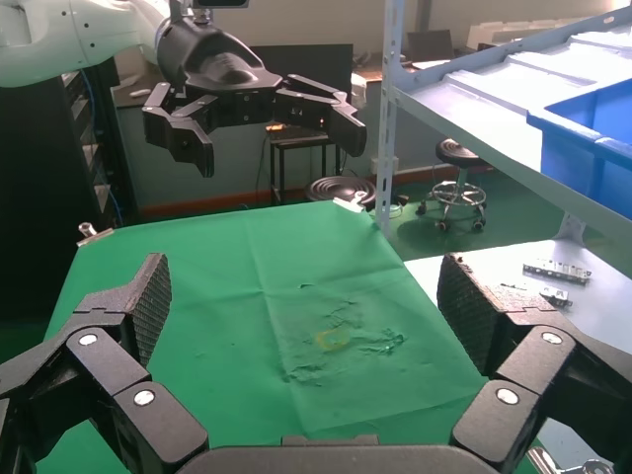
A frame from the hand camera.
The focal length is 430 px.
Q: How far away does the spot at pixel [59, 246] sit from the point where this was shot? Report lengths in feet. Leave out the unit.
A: 5.7
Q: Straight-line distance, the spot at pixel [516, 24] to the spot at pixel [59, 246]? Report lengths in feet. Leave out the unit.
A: 10.0
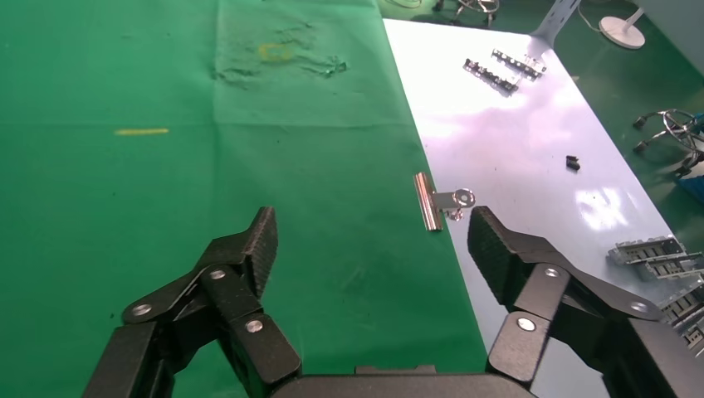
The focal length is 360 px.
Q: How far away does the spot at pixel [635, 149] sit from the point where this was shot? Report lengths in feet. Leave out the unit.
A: 5.8
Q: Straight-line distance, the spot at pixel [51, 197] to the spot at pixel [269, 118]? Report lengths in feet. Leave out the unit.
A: 0.7
